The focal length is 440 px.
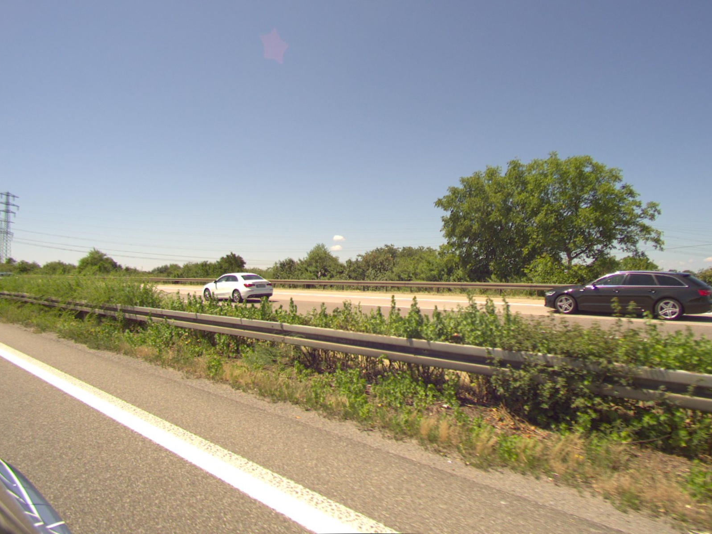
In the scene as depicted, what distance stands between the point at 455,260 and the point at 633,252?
10.3 meters

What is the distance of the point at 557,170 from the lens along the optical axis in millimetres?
22914

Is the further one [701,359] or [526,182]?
[526,182]

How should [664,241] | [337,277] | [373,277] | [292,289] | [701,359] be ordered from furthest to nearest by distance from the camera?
[337,277], [373,277], [664,241], [292,289], [701,359]

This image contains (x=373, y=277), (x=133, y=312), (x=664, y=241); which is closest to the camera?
(x=133, y=312)

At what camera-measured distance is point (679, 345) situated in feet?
11.4

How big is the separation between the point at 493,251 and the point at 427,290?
4.84 meters

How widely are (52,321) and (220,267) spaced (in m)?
35.6

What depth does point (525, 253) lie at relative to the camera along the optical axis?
83.8 feet

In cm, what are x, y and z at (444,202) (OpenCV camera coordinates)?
(559, -394, 2766)

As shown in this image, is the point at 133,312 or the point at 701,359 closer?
the point at 701,359

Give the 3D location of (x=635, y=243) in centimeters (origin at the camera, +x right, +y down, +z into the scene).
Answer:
(1467, -120, 2275)

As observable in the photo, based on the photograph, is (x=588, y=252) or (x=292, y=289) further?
(x=588, y=252)

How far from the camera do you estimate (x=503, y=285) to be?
23.3 m

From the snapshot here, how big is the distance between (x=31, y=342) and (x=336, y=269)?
1100 inches

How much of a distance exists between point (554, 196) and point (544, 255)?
4746 millimetres

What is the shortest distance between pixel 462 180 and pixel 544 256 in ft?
23.7

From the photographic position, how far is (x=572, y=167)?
23.4 metres

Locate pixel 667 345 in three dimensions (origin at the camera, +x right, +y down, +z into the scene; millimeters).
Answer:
(2693, 662, 3744)

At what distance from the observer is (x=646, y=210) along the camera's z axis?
73.6 ft

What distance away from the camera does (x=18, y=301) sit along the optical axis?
1774cm

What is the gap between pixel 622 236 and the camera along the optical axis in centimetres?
2354

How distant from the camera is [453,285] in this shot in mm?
25353
